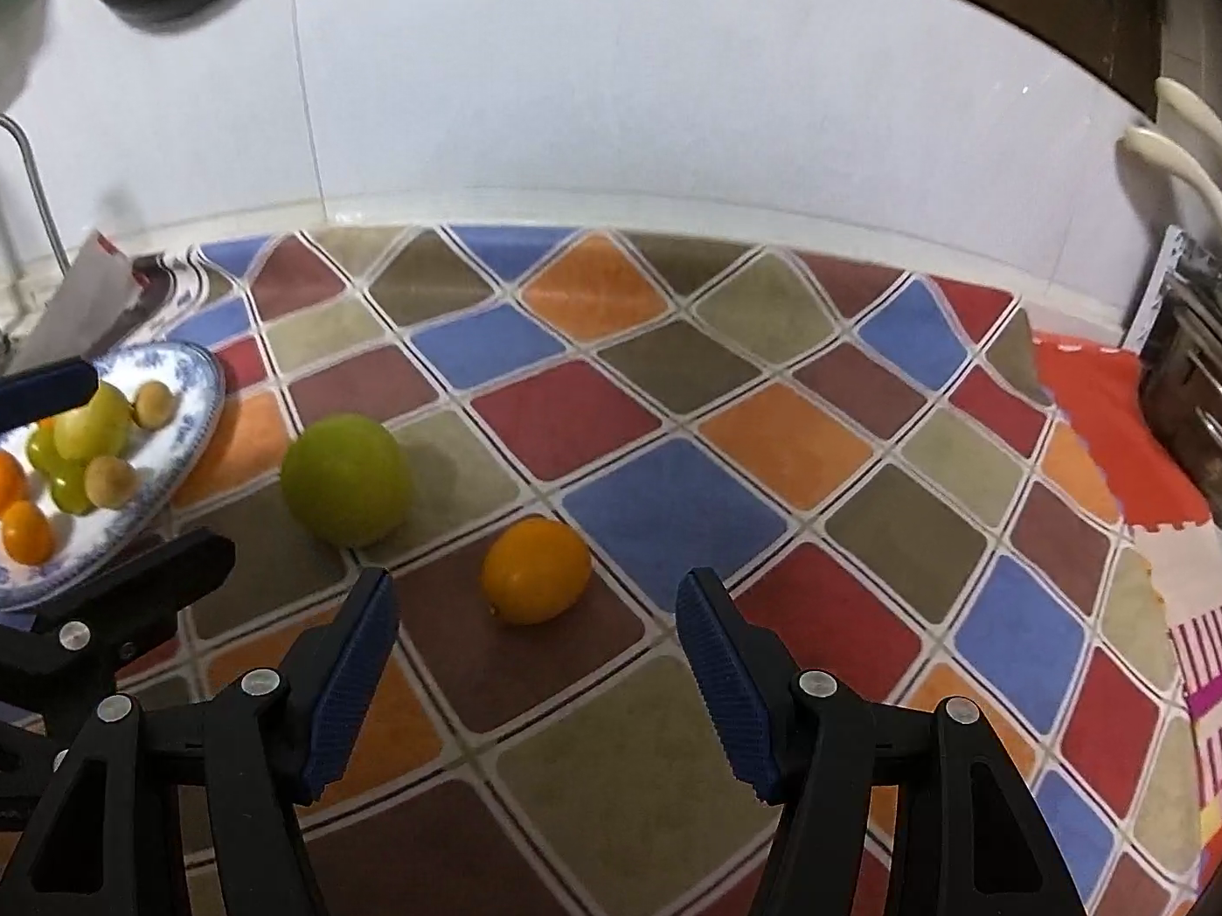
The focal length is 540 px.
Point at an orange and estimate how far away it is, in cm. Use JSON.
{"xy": [536, 568], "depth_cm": 16.3}
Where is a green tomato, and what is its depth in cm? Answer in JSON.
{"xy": [74, 482], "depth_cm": 19.7}
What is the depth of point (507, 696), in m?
0.156
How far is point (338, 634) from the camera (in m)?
0.089
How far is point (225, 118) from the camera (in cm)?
31.0
